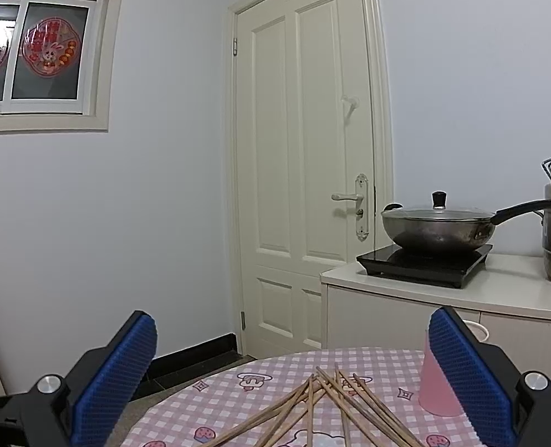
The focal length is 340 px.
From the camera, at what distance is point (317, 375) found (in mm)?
487

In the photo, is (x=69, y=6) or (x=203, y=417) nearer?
(x=203, y=417)

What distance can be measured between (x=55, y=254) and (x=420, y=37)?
1734mm

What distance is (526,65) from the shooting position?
30.60 inches

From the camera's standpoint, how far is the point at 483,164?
941 millimetres

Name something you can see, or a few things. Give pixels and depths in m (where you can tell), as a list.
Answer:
- closed door [311,160]: 1.465 m
- window [14,52]

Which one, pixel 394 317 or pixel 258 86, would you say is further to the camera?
pixel 258 86

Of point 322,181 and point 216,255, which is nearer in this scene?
point 322,181

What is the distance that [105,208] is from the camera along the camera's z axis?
1465mm

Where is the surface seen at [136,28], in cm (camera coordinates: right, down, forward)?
(-73.6, -99.7, 146.1)

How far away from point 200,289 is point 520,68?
1794mm

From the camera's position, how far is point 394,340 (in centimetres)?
69.9

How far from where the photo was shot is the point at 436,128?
3.426 feet

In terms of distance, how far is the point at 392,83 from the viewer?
1.140 meters

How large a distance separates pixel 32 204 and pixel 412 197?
5.084 ft

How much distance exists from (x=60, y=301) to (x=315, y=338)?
1.206 meters

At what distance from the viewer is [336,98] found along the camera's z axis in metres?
1.329

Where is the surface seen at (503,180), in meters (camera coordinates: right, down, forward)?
(0.710, -0.130, 0.898)
